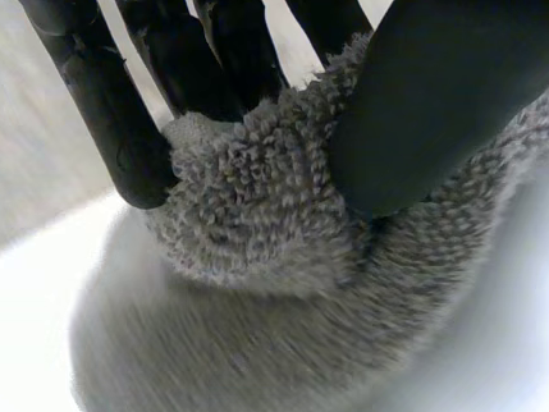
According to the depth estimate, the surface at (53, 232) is 24.0in from the camera.
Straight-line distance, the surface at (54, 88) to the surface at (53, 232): 6.7in.
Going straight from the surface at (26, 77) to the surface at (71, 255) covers 8.4in.
